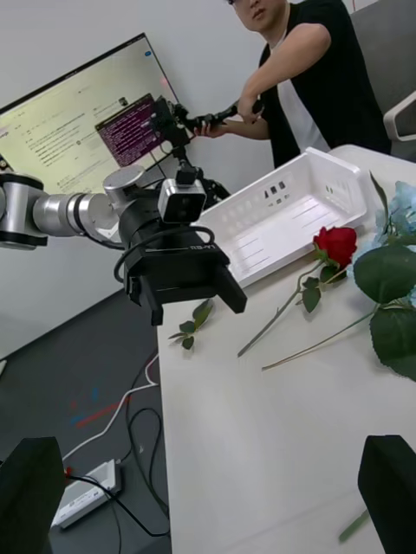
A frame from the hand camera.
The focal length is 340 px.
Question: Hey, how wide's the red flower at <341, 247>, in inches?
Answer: 2.7

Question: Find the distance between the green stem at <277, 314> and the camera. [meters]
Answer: 0.652

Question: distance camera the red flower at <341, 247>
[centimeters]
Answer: 62.4

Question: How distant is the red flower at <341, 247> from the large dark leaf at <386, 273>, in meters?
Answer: 0.140

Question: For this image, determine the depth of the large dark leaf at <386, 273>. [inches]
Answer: 19.5

